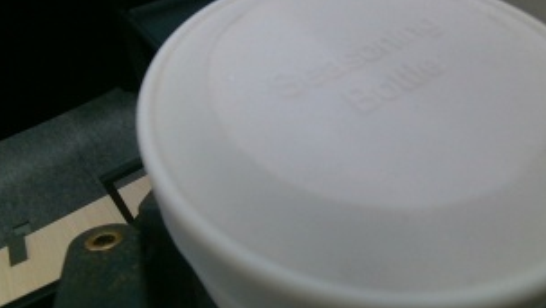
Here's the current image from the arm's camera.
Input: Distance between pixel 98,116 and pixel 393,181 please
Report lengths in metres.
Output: 1.741 metres
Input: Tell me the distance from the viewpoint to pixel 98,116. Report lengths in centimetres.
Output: 163.6 centimetres
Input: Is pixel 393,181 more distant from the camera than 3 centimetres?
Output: Yes
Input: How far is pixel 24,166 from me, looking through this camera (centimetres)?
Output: 147.3 centimetres
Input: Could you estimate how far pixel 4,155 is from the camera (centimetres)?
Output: 150.5 centimetres
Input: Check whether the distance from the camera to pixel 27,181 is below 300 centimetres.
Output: Yes
